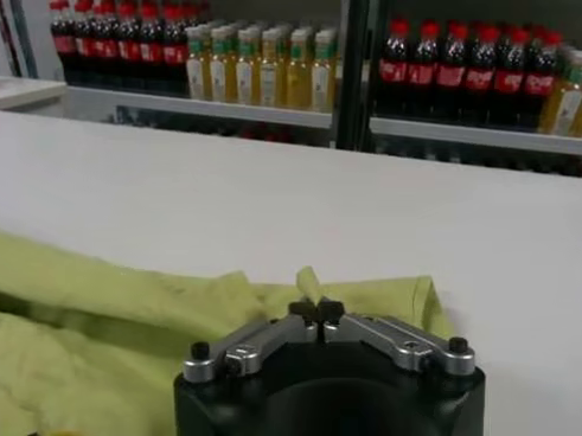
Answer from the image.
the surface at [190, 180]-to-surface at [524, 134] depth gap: 48.3 cm
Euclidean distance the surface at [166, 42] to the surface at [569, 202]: 106.7 cm
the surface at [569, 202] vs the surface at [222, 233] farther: The surface at [569, 202]
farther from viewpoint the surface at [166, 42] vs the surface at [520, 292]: The surface at [166, 42]
